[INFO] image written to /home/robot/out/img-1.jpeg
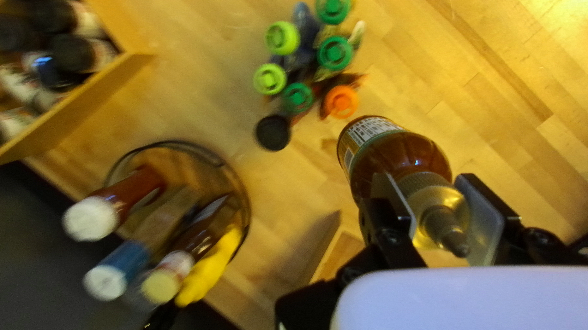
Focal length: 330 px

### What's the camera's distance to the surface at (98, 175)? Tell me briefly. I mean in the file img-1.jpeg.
Looks like 0.581 m.

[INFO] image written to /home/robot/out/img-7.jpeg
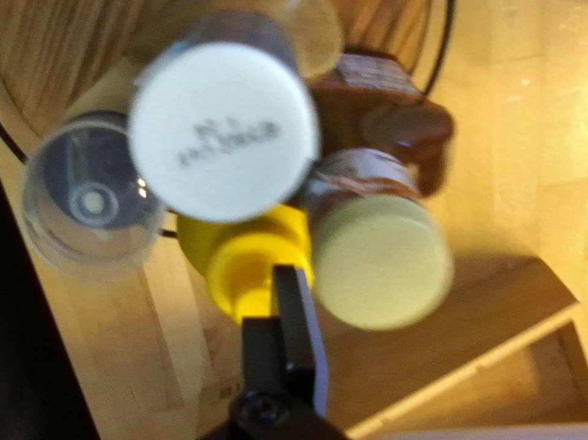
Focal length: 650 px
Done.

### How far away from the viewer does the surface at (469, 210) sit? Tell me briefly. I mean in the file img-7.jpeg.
I'd say 0.421 m.

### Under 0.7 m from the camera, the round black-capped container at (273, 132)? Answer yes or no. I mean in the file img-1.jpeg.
Yes.

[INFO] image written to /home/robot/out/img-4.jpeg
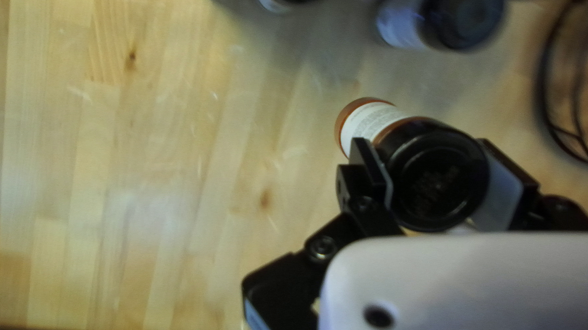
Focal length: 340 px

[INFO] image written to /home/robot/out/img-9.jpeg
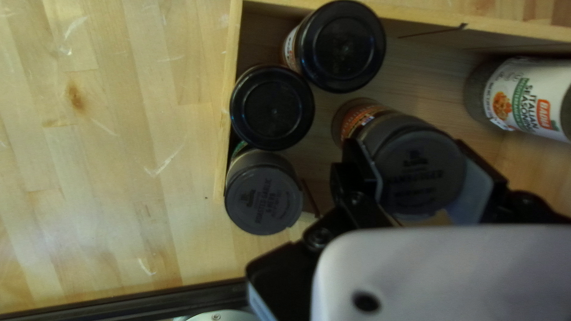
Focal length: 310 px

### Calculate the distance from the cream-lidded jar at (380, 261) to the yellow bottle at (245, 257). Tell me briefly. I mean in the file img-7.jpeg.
Estimated: 0.068 m.

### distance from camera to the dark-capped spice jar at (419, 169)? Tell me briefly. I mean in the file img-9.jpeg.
Depth: 0.137 m.

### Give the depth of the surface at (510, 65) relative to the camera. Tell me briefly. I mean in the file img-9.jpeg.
Depth: 0.240 m.

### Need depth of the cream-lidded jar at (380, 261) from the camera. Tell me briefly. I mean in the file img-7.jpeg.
It's about 0.168 m away.

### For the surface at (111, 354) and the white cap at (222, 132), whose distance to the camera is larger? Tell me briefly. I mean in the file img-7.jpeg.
The farther one is the surface at (111, 354).

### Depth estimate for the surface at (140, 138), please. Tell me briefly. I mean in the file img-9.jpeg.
Around 0.273 m.

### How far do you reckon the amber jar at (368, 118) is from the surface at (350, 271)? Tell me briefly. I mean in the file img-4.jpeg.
That's roughly 0.111 m.

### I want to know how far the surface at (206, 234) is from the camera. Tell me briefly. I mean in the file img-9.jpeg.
Approximately 0.307 m.

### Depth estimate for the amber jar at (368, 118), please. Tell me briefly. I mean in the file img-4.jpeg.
0.181 m from the camera.

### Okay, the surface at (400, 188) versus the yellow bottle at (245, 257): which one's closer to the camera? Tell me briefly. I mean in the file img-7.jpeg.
The surface at (400, 188) sits closer.

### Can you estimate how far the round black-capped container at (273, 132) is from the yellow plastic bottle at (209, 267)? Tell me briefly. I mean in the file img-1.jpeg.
Straight line: 0.209 m.

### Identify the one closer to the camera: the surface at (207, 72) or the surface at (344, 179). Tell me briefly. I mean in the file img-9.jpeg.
The surface at (344, 179) is in front.

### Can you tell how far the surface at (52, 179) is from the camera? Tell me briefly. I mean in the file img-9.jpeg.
About 0.275 m from the camera.

